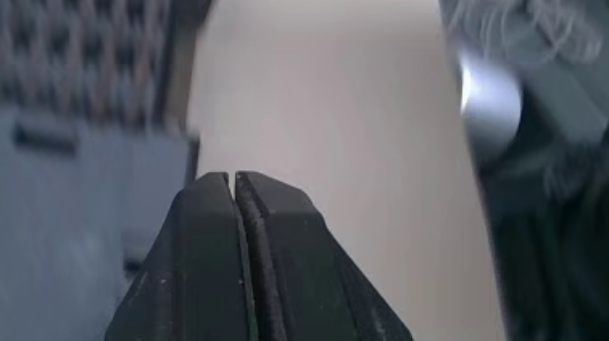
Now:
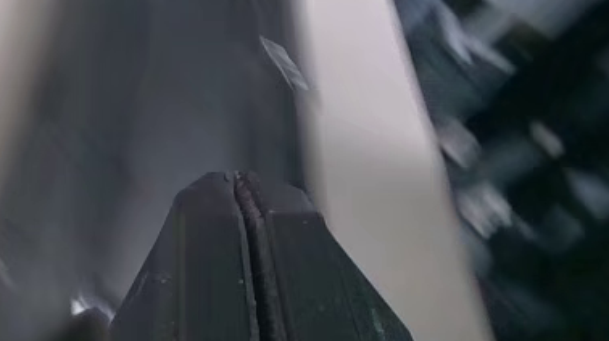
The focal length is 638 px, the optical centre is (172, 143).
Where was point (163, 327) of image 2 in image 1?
on the gripper
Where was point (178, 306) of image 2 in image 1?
on the gripper
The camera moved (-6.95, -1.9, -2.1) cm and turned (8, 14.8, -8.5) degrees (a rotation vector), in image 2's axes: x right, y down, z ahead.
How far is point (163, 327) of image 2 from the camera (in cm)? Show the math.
In image 1: it moves with the camera, so can't triangulate
Estimated depth ≈ 6.3 cm
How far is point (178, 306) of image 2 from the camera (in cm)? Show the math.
In image 1: it moves with the camera, so can't triangulate
Estimated depth ≈ 6.5 cm
